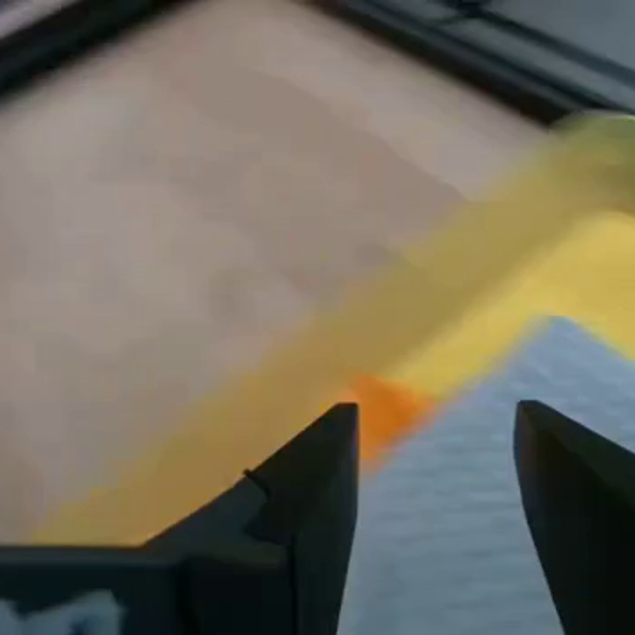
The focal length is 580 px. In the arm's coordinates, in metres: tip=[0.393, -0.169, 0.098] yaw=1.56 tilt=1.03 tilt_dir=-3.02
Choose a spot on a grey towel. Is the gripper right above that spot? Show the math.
Grey towel: pixel (476, 494)
Where the gripper would land: (457, 498)
Offset right in the image ≈ 0.004 m
Offset up in the image ≈ 0.001 m
Image right, in the arm's axes = (cos(yaw), sin(yaw)) = (cos(1.56), sin(1.56)) = (0.011, 1.000)
Image up, in the arm's axes = (-sin(yaw), cos(yaw)) = (-1.000, 0.011)
Move = offset right · image right + offset up · image up = 0.004 · (0.011, 1.000) + 0.001 · (-1.000, 0.011) = (-0.001, 0.004) m
Goal = tip + move = (0.393, -0.169) + (-0.001, 0.004) = (0.392, -0.165) m
Length of the move = √((-0.001)² + 0.004²) = 0.004 m
Lined up (within 0.02 m)? 0.004 < 0.02, so yes
